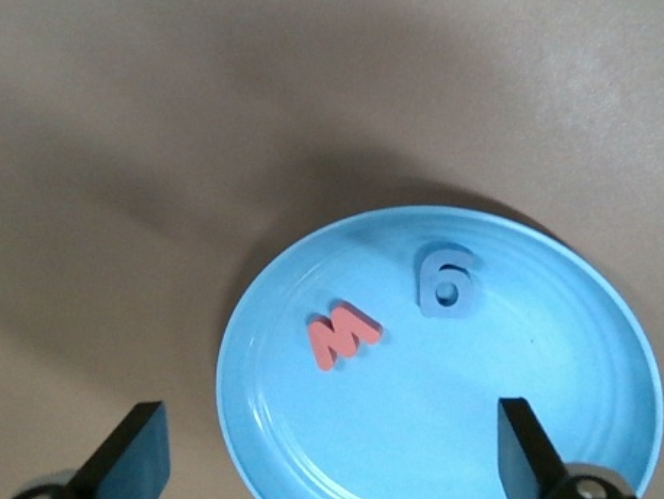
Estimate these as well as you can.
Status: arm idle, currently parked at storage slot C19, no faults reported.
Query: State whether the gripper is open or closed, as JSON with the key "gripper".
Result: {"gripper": "open"}
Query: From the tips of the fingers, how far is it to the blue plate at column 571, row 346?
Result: approx. 13.3 centimeters
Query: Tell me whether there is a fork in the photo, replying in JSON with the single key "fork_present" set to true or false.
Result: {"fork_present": false}
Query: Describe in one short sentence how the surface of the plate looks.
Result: The plate is smooth and slightly glossy, with faint curved highlights near its edge.
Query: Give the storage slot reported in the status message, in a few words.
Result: Storage slot C19
